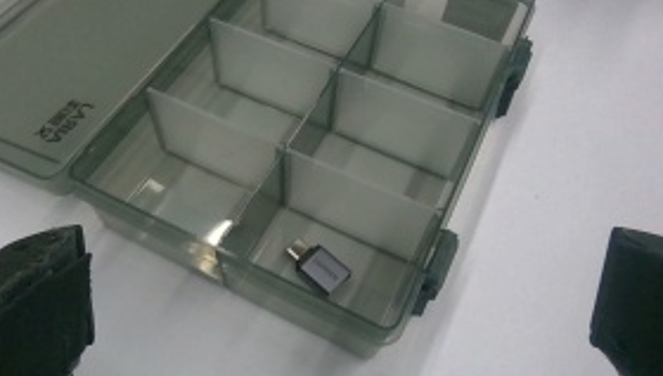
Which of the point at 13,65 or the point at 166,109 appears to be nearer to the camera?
the point at 166,109

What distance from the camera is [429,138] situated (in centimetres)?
22.9

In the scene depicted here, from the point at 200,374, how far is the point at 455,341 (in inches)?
3.98

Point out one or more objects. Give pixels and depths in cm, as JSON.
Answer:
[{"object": "compartment box", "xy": [351, 327], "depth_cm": 16.4}]

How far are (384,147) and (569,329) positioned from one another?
4.34 inches

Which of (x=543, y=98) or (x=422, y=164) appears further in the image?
(x=543, y=98)

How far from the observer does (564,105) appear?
282 millimetres

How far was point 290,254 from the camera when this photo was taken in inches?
8.44

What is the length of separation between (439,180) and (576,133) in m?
0.08

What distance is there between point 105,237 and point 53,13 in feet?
0.50

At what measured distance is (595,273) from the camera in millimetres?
229

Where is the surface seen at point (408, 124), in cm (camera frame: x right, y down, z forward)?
(3.3, -2.8, 22.8)

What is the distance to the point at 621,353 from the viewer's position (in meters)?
0.09

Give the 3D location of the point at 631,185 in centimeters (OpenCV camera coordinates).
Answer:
(14.4, -0.1, 25.7)

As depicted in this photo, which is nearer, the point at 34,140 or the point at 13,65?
the point at 34,140

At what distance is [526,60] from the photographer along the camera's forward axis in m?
0.25

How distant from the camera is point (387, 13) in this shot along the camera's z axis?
248 mm

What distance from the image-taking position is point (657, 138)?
275 mm
